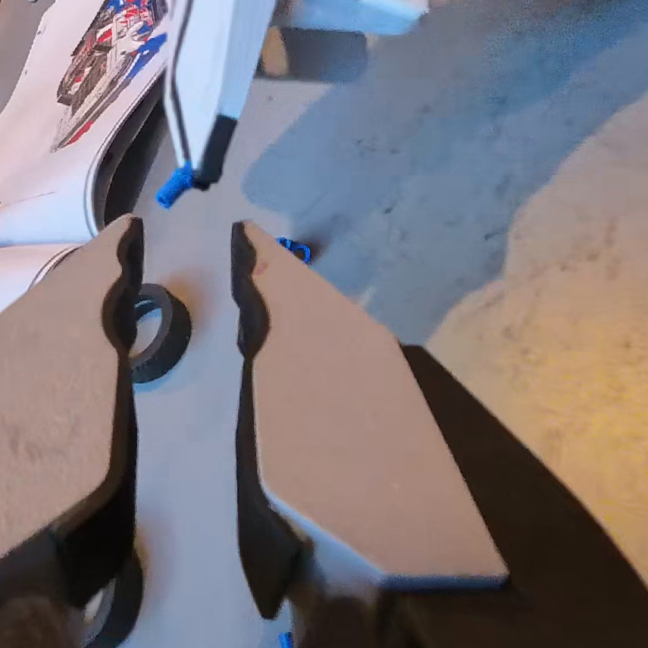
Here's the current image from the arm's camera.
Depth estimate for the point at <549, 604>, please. 7 centimetres.
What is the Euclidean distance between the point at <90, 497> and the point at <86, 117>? 33 centimetres.
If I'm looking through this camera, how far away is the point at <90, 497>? 7 centimetres.
